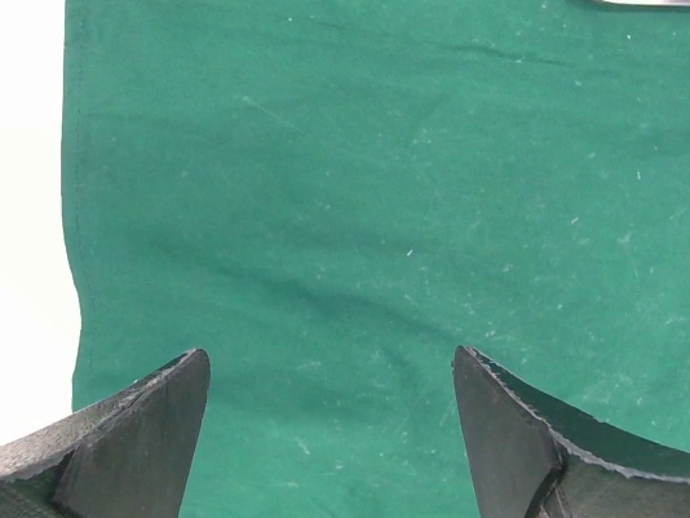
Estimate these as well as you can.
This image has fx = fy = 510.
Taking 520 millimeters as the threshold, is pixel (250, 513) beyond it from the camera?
No.

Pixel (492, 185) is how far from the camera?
Around 242 millimeters.

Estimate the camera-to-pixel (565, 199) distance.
Approximately 244 millimeters.

